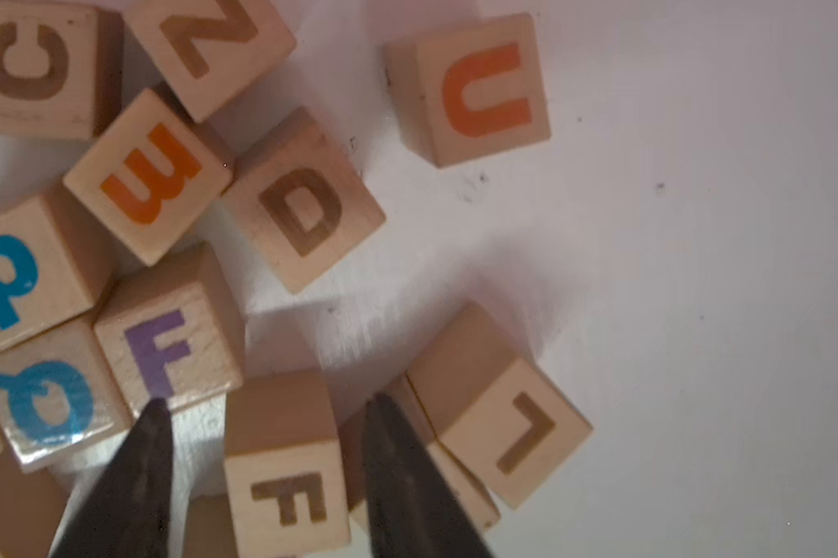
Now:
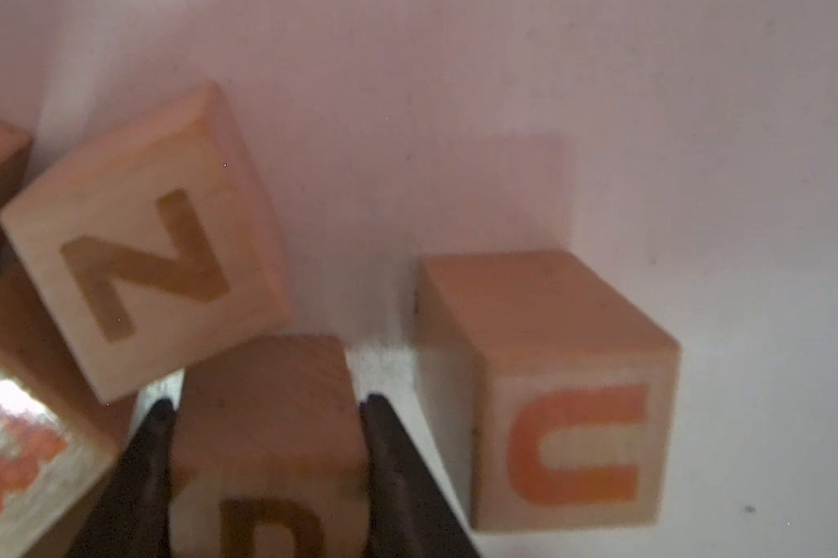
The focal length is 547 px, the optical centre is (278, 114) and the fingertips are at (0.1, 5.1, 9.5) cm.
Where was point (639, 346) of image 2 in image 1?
[506, 21]
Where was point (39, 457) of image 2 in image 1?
[176, 166]
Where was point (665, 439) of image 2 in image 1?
[537, 76]
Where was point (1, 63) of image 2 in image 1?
out of view
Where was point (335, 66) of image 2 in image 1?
out of view
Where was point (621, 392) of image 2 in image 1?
[502, 49]
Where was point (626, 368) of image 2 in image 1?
[501, 33]
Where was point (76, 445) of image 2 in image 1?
[201, 160]
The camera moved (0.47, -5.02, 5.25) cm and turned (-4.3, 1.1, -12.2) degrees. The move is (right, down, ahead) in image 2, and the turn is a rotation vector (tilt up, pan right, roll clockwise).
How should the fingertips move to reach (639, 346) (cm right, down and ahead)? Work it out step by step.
Same point in image 1: (506, 21)
Lens distortion: small
With the camera's turn undone = (506, 21) rotated by (4.3, -1.1, 12.2) degrees = (515, 29)
Parallax in y = 29 - 346 = -317 px
Pixels from centre = 29 - 114 = -85 px
Depth = (focal length * move down - pixels from centre * move ahead) / parallax = (547 * (-5.02) - (-85) * 5.25) / (-317) = (-2745.94 - (-446.25)) / (-317) = -2299.69 / (-317) = 7.3 cm
Right of the camera ~ 4.8 cm
Down from the camera ~ 2.9 cm
From the fingertips = (right, down, depth) - fingertips = (4.8, 2.9, 7.3) - (0.1, 5.1, 9.5) = (4.7, -2.2, -2.2) cm
Is that point where the fingertips would close? no
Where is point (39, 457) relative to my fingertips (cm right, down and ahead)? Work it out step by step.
Same point in image 1: (176, 166)
Lens distortion: small
With the camera's turn undone = (176, 166) rotated by (4.3, -1.1, 12.2) degrees = (161, 101)
Parallax in y = 101 - 457 = -356 px
Pixels from centre = 101 - 114 = -13 px
Depth = (focal length * move down - pixels from centre * move ahead) / parallax = (547 * (-5.02) - (-13) * 5.25) / (-356) = (-2745.94 - (-68.25)) / (-356) = -2677.69 / (-356) = 7.5 cm
Right of the camera ~ -3.3 cm
Down from the camera ~ 4.4 cm
From the fingertips = (right, down, depth) - fingertips = (-3.3, 4.4, 7.5) - (0.1, 5.1, 9.5) = (-3.4, -0.7, -2.0) cm
Is that point where the fingertips would close? maybe
